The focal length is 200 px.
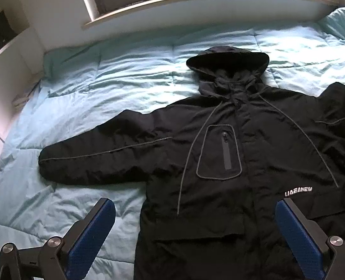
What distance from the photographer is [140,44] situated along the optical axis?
848 millimetres

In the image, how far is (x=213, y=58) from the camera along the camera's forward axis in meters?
0.602

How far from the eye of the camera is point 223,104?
52.5cm

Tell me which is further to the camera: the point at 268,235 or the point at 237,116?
the point at 237,116

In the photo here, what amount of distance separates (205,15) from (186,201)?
2.758 feet

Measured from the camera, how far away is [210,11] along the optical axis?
0.771 meters

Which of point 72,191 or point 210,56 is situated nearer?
point 72,191

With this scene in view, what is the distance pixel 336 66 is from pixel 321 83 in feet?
0.382

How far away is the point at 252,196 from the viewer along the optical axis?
1.181 ft

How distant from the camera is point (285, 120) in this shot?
45.1 cm

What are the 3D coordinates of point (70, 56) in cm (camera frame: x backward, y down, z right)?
(-85.4, -43.1, -54.5)

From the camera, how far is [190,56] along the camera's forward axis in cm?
73.6

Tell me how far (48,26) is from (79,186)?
84.6cm

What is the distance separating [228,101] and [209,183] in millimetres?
252

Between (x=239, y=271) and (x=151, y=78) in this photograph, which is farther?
(x=151, y=78)

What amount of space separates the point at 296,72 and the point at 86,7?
0.927 meters

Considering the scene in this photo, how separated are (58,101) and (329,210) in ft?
3.338

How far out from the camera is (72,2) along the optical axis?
0.647 metres

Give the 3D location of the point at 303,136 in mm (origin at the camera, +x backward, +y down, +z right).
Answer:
(-410, -11, 325)

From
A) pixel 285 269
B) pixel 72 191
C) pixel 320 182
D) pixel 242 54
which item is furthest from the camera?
pixel 242 54

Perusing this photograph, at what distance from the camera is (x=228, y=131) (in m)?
0.474

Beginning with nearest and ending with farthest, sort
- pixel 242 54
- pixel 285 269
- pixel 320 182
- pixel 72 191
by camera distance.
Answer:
pixel 285 269 < pixel 320 182 < pixel 72 191 < pixel 242 54

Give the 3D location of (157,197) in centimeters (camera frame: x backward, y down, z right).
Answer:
(-40.6, 12.3, -3.4)
